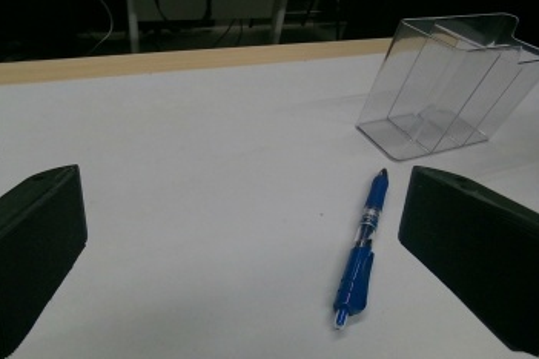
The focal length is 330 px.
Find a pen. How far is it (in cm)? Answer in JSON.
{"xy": [361, 247], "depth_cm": 20.8}
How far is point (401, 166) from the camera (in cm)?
28.9
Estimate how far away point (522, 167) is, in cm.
30.4
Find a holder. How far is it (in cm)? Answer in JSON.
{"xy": [447, 86], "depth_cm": 23.9}
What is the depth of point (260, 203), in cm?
24.1
